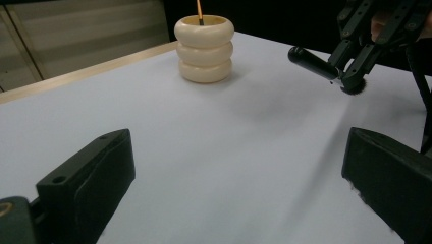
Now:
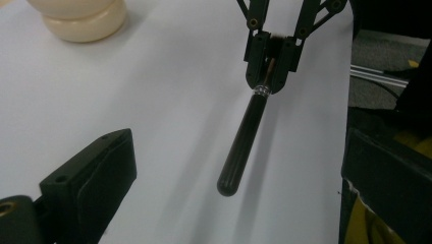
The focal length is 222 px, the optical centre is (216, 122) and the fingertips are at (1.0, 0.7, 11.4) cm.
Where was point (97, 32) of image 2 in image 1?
[209, 77]
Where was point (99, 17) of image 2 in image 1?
[213, 69]
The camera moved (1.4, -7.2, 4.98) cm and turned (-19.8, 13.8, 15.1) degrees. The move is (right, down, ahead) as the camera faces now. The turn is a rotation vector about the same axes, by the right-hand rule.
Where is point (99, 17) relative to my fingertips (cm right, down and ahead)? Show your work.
Match in image 1: (213, 69)
Lens distortion: small
With the camera's turn undone = (213, 69) rotated by (19.8, -13.8, -15.1) degrees = (125, -16)
Disparity in y = -16 - 17 = -33 px
Pixels from centre = -16 - 122 = -138 px
Depth = (focal length * move down - pixels from centre * move ahead) / disparity = (222 * (-7.2) - (-138) * 4.98) / (-33) = (-1598.4 - (-687.24)) / (-33) = -911.16 / (-33) = 27.6 cm
Right of the camera ~ -14.6 cm
Down from the camera ~ -13.3 cm
Offset = (right, down, depth) - fingertips = (-14.6, -13.3, 27.6) - (1.0, 0.7, 11.4) = (-15.6, -14.0, 16.2) cm
Is that point where the fingertips would close? no
